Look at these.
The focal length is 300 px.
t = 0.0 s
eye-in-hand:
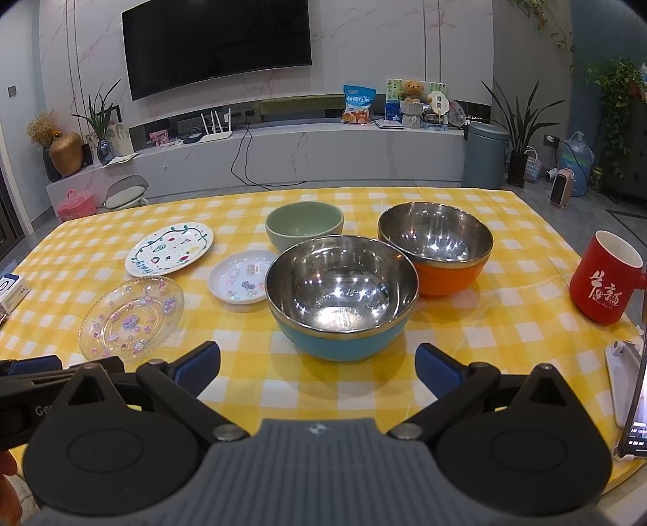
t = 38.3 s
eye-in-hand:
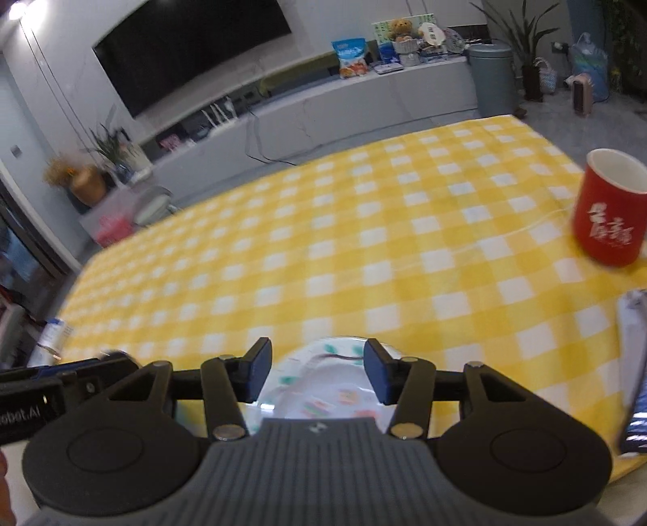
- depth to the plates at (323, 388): 9.5 in.
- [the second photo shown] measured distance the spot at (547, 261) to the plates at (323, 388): 10.0 in.
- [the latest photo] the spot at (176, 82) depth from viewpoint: 58.4 in.
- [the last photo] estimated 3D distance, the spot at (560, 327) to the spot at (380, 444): 9.8 in.
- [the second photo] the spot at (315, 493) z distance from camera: 1.6 in.
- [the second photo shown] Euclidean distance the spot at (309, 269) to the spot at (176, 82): 73.5 in.
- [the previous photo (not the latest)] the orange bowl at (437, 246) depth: 12.9 in.
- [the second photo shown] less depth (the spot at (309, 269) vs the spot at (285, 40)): The spot at (309, 269).
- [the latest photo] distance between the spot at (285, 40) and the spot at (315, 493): 77.1 in.
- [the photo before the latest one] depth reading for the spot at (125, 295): 13.5 in.
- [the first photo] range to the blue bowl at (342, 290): 11.1 in.
